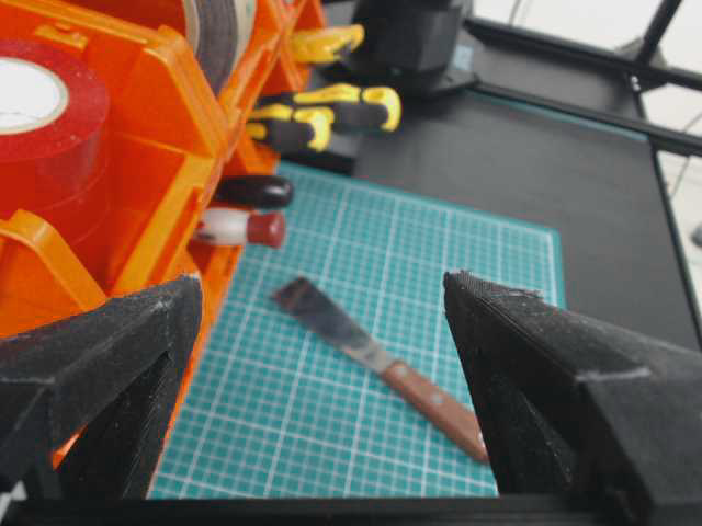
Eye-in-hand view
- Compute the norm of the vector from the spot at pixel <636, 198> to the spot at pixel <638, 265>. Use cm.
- 11.1 cm
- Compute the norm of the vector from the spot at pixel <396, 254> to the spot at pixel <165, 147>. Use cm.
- 37.4 cm
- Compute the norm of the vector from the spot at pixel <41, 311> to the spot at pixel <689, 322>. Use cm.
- 57.9 cm
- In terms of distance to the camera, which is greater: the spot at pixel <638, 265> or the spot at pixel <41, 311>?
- The spot at pixel <638, 265>
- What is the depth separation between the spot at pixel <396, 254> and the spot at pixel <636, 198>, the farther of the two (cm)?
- 12.9 cm
